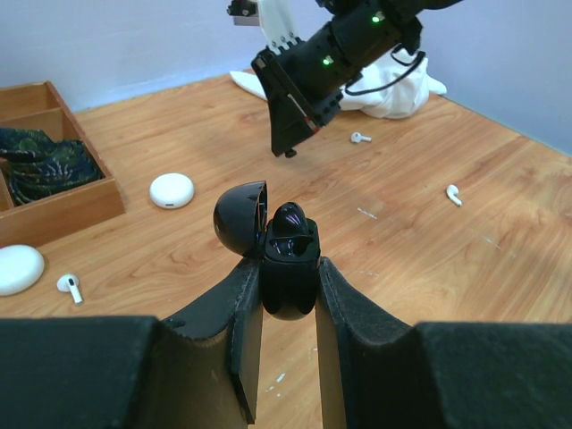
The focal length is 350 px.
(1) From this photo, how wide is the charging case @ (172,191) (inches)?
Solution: 1.9 in
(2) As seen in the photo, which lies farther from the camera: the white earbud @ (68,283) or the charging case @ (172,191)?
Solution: the charging case
